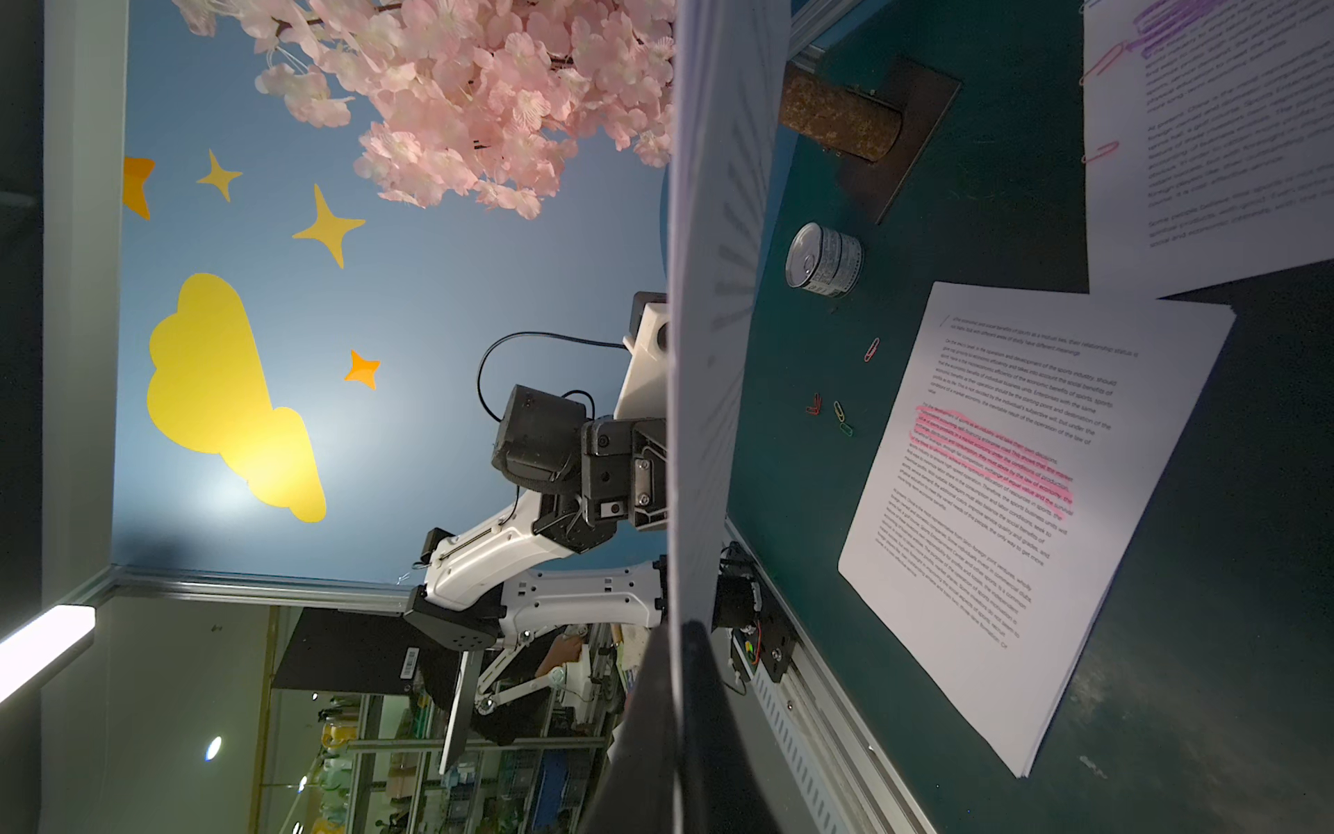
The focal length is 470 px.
Operator: The can at (822, 256) is how far from the camera (cm)?
Robot: 55.6 centimeters
Operator: Test: the can at (822, 256) width greater than 4 centimeters?
Robot: Yes
